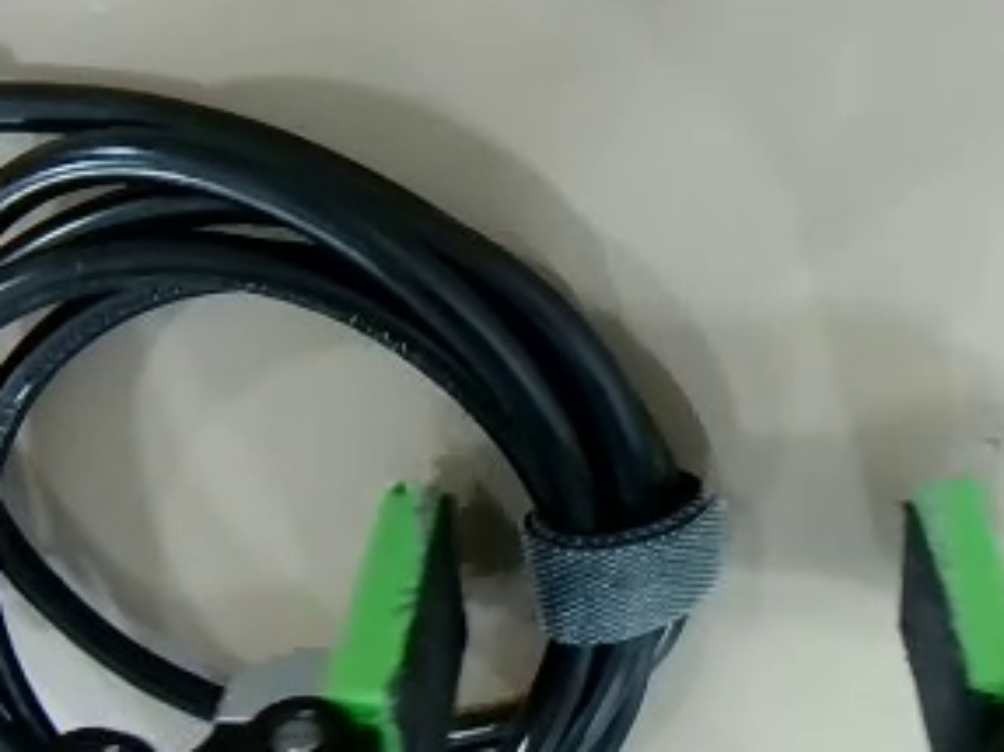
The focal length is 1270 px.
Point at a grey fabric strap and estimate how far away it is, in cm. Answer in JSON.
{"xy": [617, 571], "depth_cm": 13.7}
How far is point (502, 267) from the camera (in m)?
0.14
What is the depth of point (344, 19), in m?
0.14
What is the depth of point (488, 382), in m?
0.14
